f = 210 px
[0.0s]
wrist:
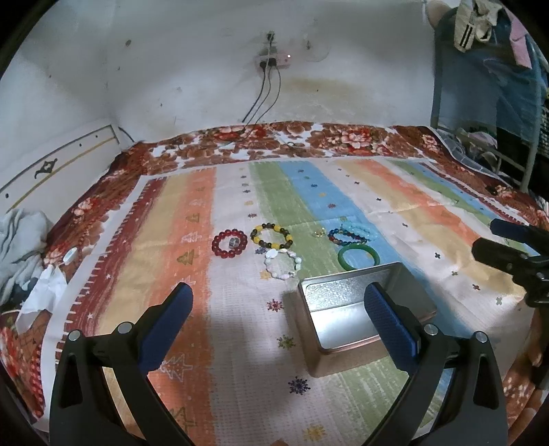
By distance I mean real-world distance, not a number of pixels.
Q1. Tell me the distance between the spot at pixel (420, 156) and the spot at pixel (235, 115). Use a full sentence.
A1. distance from the spot at pixel (420, 156) to the spot at pixel (235, 115) is roughly 42.0 inches

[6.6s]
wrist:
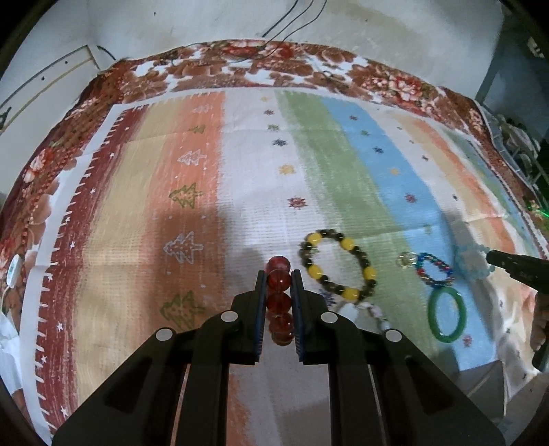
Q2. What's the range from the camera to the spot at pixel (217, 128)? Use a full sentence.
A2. Along the camera's viewing axis, the spot at pixel (217, 128) is 12.7 inches out.

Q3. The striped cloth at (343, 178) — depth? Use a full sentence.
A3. The estimated depth of the striped cloth at (343, 178) from the camera is 11.3 inches.

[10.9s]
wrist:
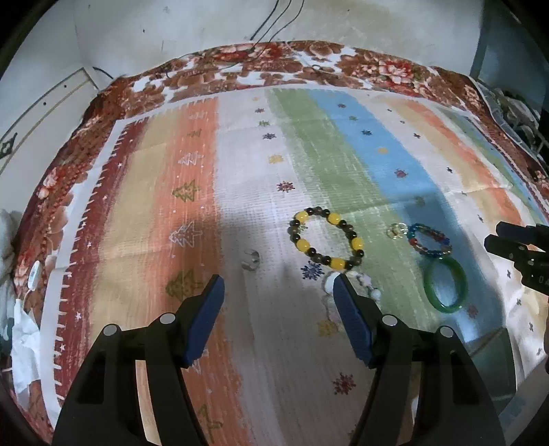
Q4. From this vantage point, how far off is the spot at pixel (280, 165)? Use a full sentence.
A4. The spot at pixel (280, 165) has a depth from the camera of 11.7 inches.

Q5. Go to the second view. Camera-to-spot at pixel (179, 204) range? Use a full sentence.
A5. The spot at pixel (179, 204) has a depth from the camera of 9.1 inches.

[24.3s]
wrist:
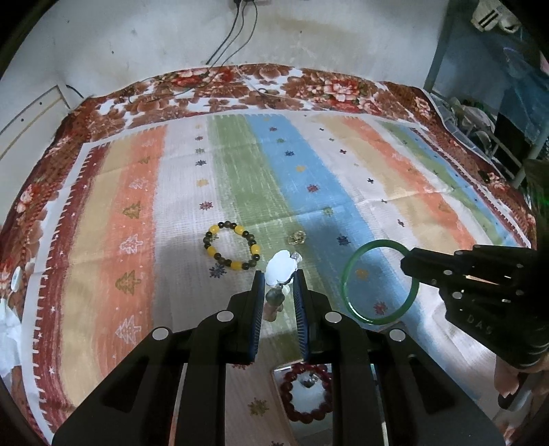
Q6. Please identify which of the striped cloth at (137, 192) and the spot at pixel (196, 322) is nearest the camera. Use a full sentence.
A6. Between the striped cloth at (137, 192) and the spot at pixel (196, 322), the one closer to the camera is the spot at pixel (196, 322).

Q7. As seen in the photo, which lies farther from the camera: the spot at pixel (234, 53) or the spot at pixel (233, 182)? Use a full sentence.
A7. Between the spot at pixel (233, 182) and the spot at pixel (234, 53), the one that lies farther from the camera is the spot at pixel (234, 53).

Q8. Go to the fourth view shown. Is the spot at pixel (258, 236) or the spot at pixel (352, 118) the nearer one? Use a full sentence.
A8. The spot at pixel (258, 236) and the spot at pixel (352, 118) differ in depth, and the closer of them is the spot at pixel (258, 236).

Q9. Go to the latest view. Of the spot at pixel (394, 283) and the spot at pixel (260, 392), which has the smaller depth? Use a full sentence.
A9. Between the spot at pixel (394, 283) and the spot at pixel (260, 392), the one closer to the camera is the spot at pixel (260, 392).

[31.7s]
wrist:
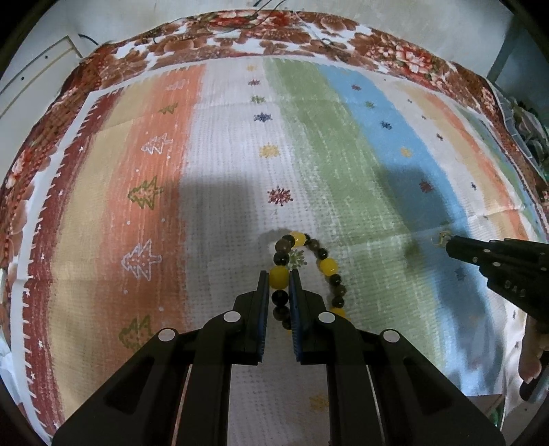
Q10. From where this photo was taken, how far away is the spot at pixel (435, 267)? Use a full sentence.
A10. The spot at pixel (435, 267) appears at a camera distance of 6.8 inches.

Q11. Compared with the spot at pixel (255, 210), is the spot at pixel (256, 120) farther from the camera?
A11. Yes

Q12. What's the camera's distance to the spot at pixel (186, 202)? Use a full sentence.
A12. Looking through the camera, the spot at pixel (186, 202) is about 7.1 inches away.

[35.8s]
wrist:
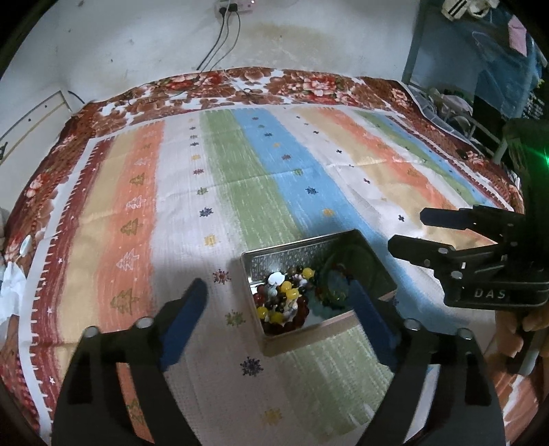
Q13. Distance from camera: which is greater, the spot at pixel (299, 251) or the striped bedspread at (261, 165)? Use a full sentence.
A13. Of the spot at pixel (299, 251) and the striped bedspread at (261, 165), the more distant from the viewpoint is the striped bedspread at (261, 165).

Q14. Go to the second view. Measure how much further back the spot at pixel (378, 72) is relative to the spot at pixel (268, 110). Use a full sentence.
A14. The distance from the camera to the spot at pixel (378, 72) minus the distance to the spot at pixel (268, 110) comes out to 9.1 inches.

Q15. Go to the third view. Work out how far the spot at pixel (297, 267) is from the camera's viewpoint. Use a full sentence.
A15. From where the picture was taken, the spot at pixel (297, 267) is about 8.3 inches away.

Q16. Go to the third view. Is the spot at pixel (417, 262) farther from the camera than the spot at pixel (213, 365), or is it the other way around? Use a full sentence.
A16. Out of the spot at pixel (417, 262) and the spot at pixel (213, 365), the one further from the camera is the spot at pixel (417, 262).

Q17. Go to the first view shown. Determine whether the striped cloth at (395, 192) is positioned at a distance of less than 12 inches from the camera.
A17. No

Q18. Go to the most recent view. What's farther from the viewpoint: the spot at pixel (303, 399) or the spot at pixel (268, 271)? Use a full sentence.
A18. Seen from the camera, of the spot at pixel (303, 399) and the spot at pixel (268, 271) the further one is the spot at pixel (268, 271).

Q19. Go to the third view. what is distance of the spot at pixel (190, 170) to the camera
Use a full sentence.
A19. The estimated depth of the spot at pixel (190, 170) from the camera is 11.5 inches.

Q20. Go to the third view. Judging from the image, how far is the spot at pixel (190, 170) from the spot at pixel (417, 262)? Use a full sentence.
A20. Measured in 3D, the distance from the spot at pixel (190, 170) to the spot at pixel (417, 262) is 13.2 inches.

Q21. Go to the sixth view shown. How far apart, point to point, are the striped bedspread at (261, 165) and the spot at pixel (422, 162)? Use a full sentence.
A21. Taking depth into account, the striped bedspread at (261, 165) and the spot at pixel (422, 162) are 20.6 inches apart.

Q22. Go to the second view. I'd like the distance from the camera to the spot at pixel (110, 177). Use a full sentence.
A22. From where the picture was taken, the spot at pixel (110, 177) is about 9.6 inches away.

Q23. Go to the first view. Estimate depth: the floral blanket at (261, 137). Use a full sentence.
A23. Looking through the camera, the floral blanket at (261, 137) is about 39.2 inches away.

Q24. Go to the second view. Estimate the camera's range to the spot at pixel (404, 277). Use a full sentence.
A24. The camera sees the spot at pixel (404, 277) at a depth of 8.3 inches.

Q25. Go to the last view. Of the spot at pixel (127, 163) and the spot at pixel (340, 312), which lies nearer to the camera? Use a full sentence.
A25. In the depth comparison of the spot at pixel (127, 163) and the spot at pixel (340, 312), the closer one is the spot at pixel (340, 312).

